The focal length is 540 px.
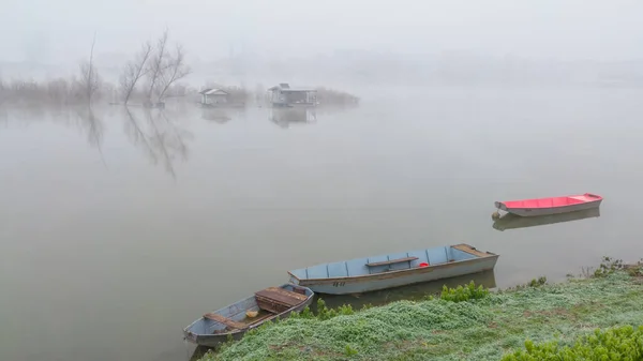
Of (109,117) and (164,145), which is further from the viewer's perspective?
(109,117)

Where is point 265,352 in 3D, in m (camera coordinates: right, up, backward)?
(-0.97, -2.98, -9.38)

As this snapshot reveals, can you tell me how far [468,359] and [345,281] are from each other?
5816 millimetres

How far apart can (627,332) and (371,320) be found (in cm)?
496

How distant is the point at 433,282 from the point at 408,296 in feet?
3.41

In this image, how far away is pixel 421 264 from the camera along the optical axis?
1555cm

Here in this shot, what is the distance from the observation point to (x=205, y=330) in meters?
11.7

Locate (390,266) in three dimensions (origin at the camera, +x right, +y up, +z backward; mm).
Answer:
(1973, -2448, -15484)

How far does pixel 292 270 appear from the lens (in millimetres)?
15508

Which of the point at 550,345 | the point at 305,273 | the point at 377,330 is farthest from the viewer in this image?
the point at 305,273

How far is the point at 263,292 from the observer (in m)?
13.0

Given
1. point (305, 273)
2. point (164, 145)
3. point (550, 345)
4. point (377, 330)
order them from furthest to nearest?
point (164, 145), point (305, 273), point (377, 330), point (550, 345)

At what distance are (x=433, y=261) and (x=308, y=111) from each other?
55.4 m

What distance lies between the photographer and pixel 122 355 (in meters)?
11.8

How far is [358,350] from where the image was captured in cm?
912

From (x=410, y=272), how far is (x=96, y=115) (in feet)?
194

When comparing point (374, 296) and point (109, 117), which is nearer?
point (374, 296)

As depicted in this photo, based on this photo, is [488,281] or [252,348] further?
[488,281]

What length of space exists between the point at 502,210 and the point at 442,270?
922 centimetres

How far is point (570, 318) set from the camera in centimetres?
1062

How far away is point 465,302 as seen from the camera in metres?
11.3

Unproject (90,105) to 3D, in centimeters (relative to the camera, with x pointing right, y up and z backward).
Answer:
(-3380, 1098, -7938)

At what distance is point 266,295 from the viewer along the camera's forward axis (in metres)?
12.9
